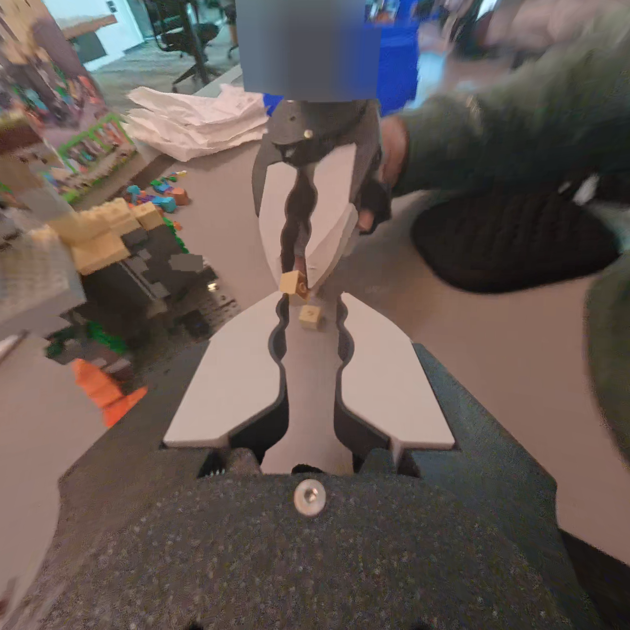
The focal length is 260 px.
Query: When you look at this picture and think about how far things are from the camera, which would you say is nearer, the spot at column 16, row 628 or the spot at column 577, row 421?
Result: The nearer one is the spot at column 16, row 628.
Query: Let me know the depth of the spot at column 200, row 319. (in inches)
Result: About 9.1 in.
Query: What's the depth to the spot at column 93, row 385, in inches?
Result: 7.7 in from the camera.
Query: hey which is further back, the spot at column 463, row 367 or the spot at column 439, row 440
Result: The spot at column 463, row 367 sits farther back.
Query: How far back from the lens is the spot at column 80, row 351, in inches?
Result: It's roughly 6.4 in from the lens.
